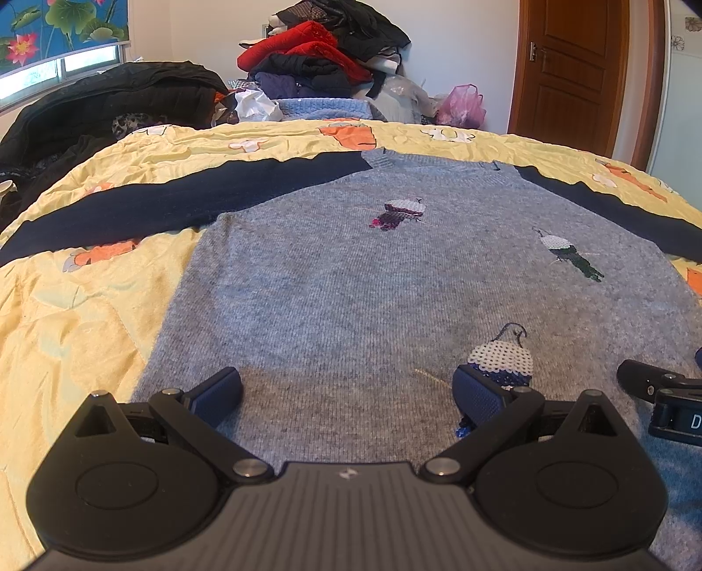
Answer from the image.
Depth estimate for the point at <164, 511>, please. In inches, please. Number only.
1.6

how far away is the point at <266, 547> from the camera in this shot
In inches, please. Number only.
1.5

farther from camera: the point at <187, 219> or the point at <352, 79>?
point at <352, 79>

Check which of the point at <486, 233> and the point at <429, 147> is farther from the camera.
point at <429, 147>

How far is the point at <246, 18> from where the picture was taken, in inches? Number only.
68.4

